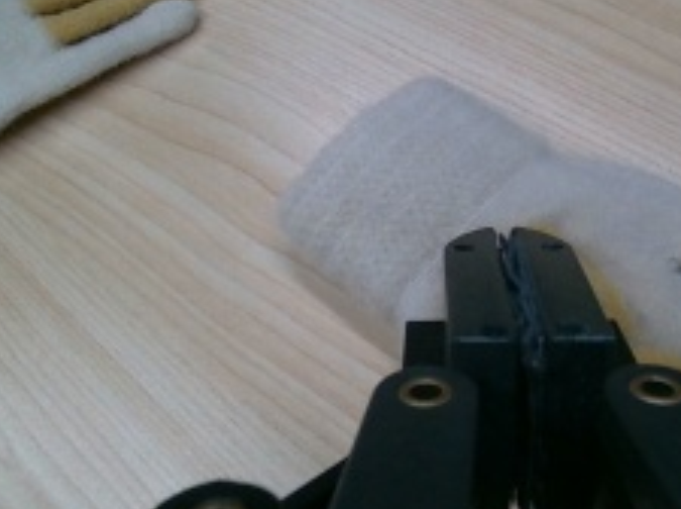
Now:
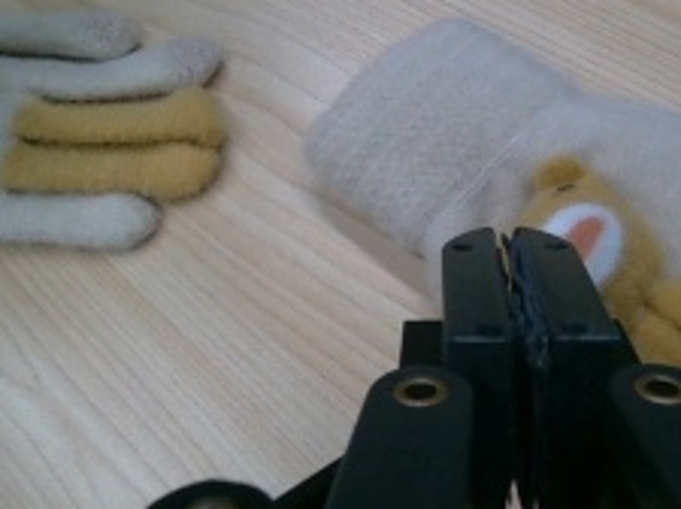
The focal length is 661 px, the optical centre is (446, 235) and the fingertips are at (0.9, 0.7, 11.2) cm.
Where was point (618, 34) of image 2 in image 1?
[593, 91]
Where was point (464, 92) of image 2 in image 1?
[436, 158]
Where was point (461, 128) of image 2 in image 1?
[433, 195]
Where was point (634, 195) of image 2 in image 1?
[604, 261]
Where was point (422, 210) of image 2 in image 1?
[394, 279]
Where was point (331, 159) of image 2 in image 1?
[304, 225]
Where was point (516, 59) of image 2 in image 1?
[489, 119]
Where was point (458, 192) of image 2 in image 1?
[429, 260]
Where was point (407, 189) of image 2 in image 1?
[379, 257]
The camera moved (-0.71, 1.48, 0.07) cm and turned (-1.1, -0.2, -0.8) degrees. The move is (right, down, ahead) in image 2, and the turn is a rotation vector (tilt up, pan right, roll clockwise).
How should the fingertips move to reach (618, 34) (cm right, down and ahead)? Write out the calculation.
In image 1: (593, 91)
Lens distortion: small
Without the rotation = (593, 91) rotated by (1.1, 0.2, 0.8) degrees = (598, 80)
Parallax in y = 80 - 34 = 46 px
Pixels from centre = 80 - 235 = -155 px
Depth = (focal length · move down - pixels from centre · move ahead) / parallax = (661 · 1.48 - (-155) · 0.07) / 46 = (978.28 - (-10.85)) / 46 = 989.13 / 46 = 21.5 cm
Right of the camera = (x - centre x) · depth / focal length = (618 - 446) · 21.5 / 661 = 5.6 cm
Down from the camera = (y - centre y) · depth / focal length = (34 - 235) · 21.5 / 661 = -6.5 cm
Offset = (right, down, depth) - fingertips = (5.6, -6.5, 21.5) - (0.9, 0.7, 11.2) = (4.7, -7.2, 10.3) cm
Between the fingers? no
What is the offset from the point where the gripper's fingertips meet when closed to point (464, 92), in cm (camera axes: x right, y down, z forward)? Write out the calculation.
In image 1: (436, 158)
Lens distortion: small
Without the rotation = (436, 158) rotated by (1.1, 0.2, 0.8) degrees = (439, 145)
Parallax in y = 145 - 92 = 53 px
Pixels from centre = 145 - 235 = -90 px
Depth = (focal length · move down - pixels from centre · move ahead) / parallax = (661 · 1.48 - (-90) · 0.07) / 53 = (978.28 - (-6.3)) / 53 = 984.58 / 53 = 18.6 cm
Right of the camera = (x - centre x) · depth / focal length = (464 - 446) · 18.6 / 661 = 0.5 cm
Down from the camera = (y - centre y) · depth / focal length = (92 - 235) · 18.6 / 661 = -4.0 cm
Offset = (right, down, depth) - fingertips = (0.5, -4.0, 18.6) - (0.9, 0.7, 11.2) = (-0.4, -4.7, 7.4) cm
Between the fingers? no
